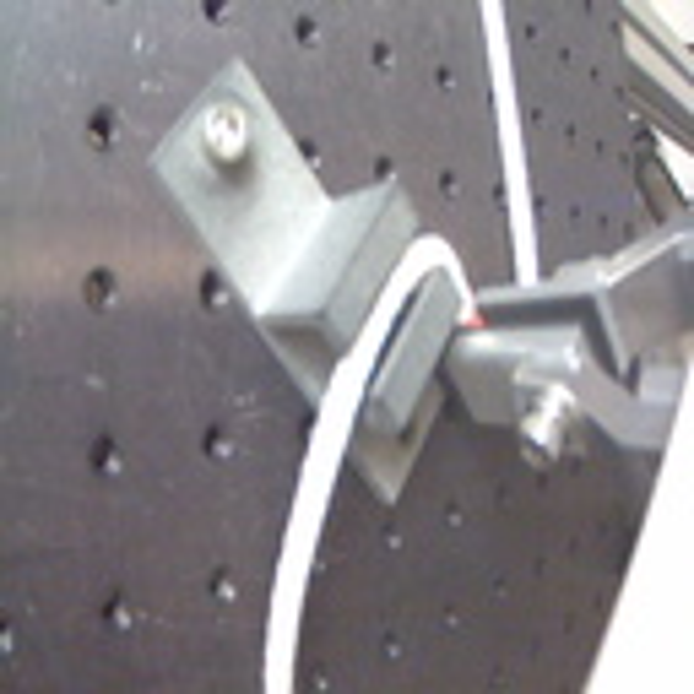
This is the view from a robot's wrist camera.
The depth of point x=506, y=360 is 11.7 centimeters.
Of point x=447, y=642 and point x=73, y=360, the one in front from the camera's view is point x=73, y=360.
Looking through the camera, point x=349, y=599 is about 14.2 centimeters away.
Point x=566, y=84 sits 20.7 centimeters from the camera.
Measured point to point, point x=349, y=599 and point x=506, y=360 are 6.2 centimeters apart.
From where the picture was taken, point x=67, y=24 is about 9.8 centimeters away.
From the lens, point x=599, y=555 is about 22.4 centimeters away.
